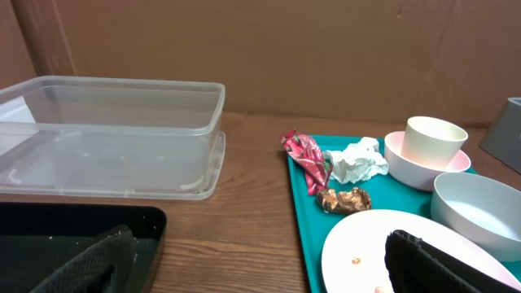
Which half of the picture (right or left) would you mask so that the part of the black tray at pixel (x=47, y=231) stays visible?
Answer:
right
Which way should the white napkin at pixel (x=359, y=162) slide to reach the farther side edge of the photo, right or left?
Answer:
left
